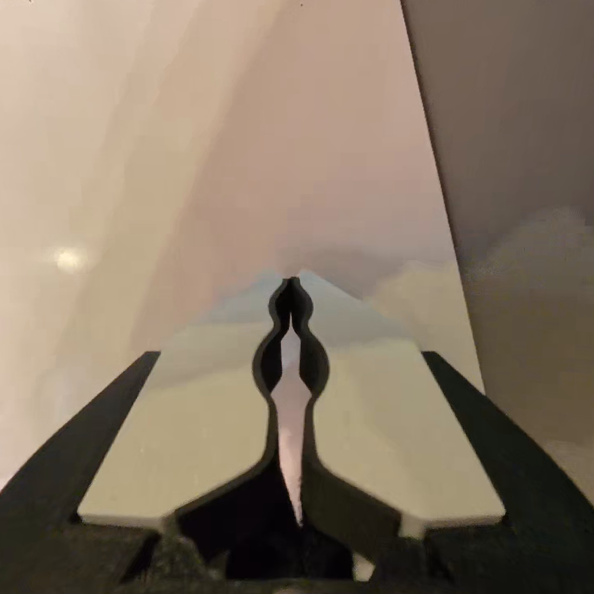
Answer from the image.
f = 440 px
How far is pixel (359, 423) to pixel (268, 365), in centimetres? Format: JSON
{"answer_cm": 2.8}
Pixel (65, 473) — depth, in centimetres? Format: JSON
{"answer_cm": 6.7}
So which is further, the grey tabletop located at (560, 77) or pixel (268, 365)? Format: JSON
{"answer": "grey tabletop located at (560, 77)"}
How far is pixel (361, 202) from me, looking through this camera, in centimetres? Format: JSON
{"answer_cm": 14.0}
